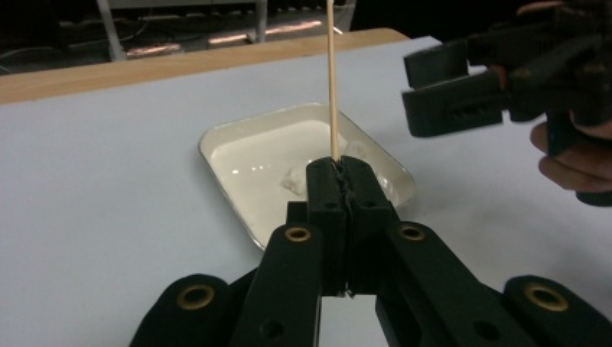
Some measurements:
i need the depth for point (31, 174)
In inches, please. 9.6 inches
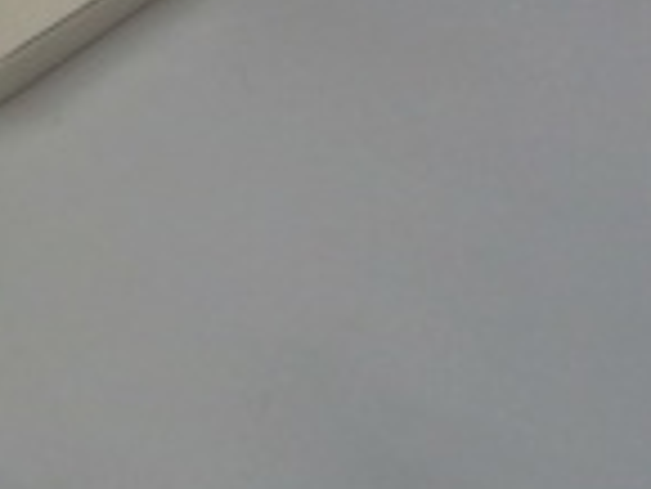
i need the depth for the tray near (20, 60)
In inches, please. 10.7 inches
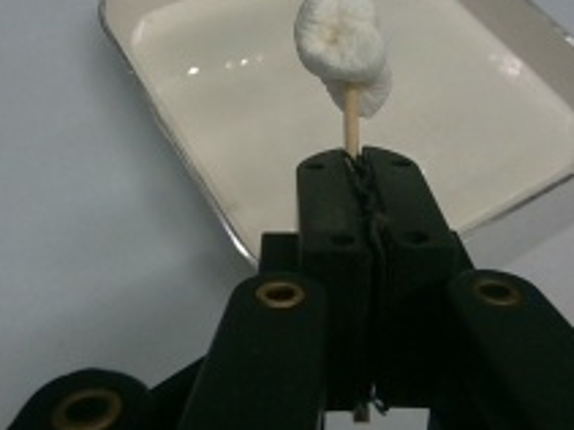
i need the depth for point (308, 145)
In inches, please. 7.8 inches
